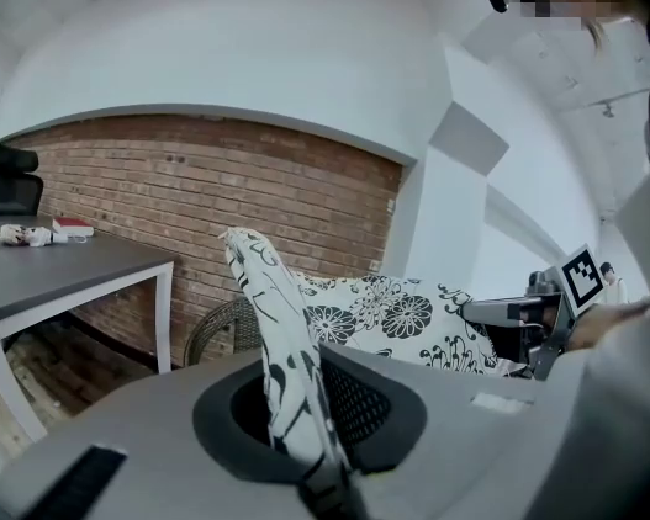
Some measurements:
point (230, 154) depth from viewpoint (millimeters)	713
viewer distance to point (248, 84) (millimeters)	552
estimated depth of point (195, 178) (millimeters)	697
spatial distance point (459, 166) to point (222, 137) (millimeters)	1126
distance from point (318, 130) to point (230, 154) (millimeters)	421
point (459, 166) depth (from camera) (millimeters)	724
